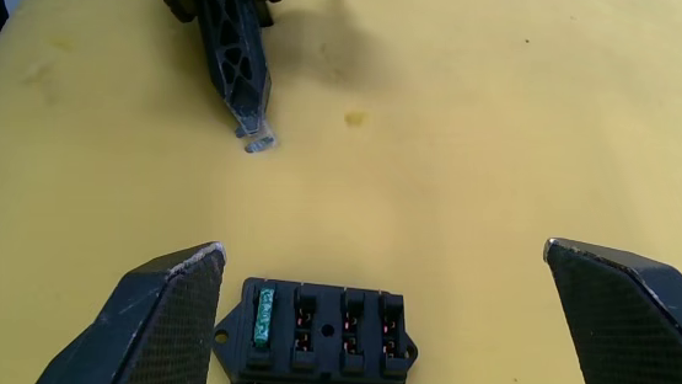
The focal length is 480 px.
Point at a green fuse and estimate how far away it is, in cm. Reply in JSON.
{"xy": [267, 319], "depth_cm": 16.3}
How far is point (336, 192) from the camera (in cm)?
23.0
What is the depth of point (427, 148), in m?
0.256
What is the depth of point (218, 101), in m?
0.240
